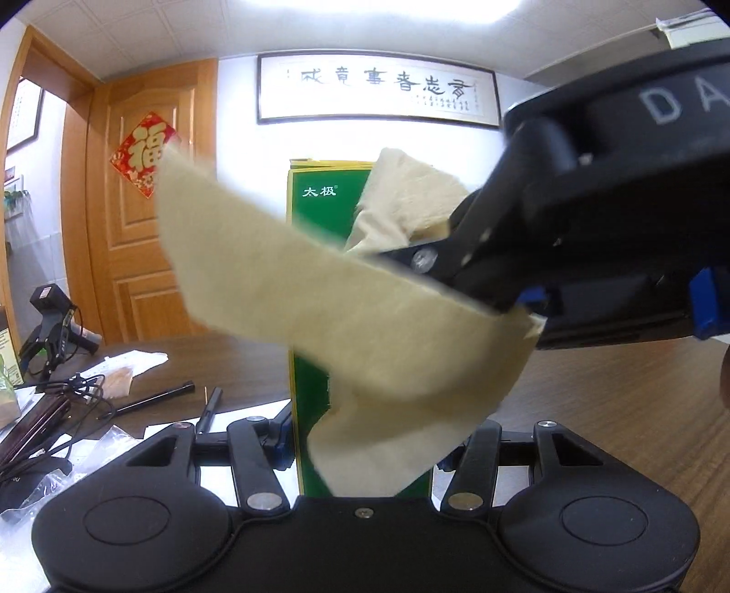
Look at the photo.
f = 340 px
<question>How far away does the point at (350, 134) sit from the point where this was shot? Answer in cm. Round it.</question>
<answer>~169 cm</answer>
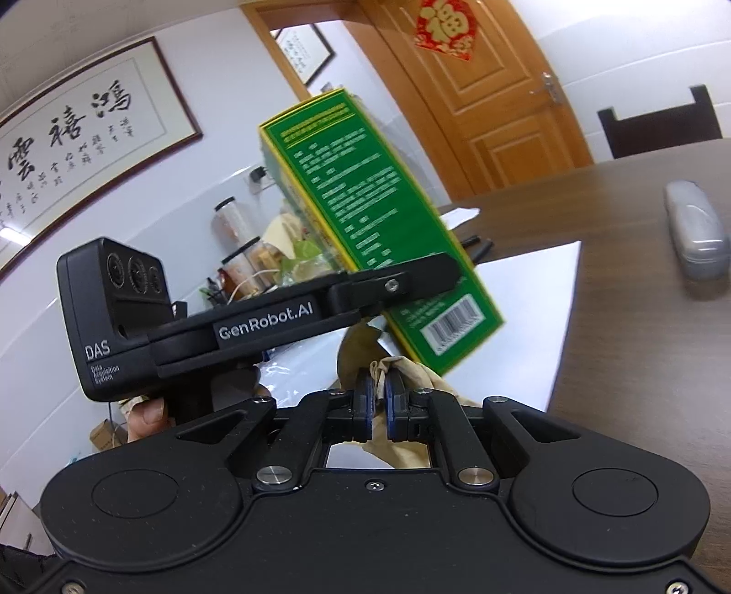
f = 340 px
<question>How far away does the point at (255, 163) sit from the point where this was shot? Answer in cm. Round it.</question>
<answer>~125 cm</answer>
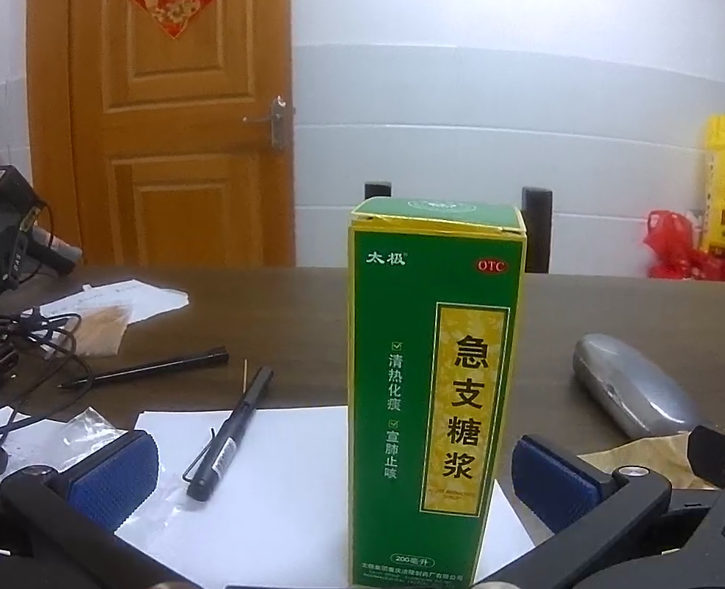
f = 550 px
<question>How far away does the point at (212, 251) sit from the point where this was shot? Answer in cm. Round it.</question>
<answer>~187 cm</answer>
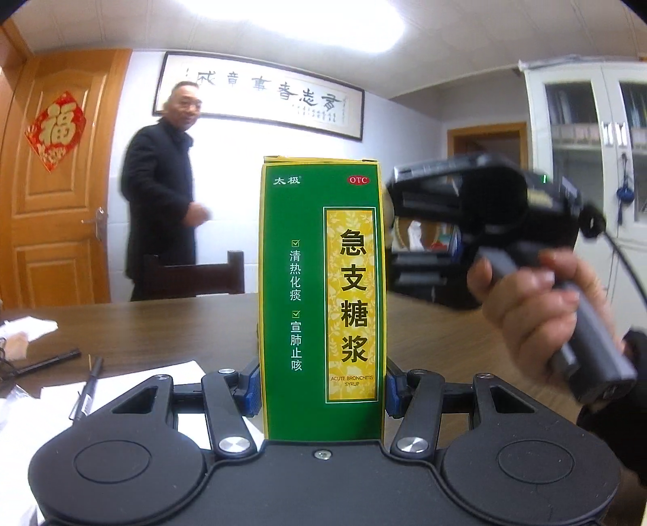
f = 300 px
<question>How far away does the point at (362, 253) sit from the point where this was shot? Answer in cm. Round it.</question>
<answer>~12 cm</answer>
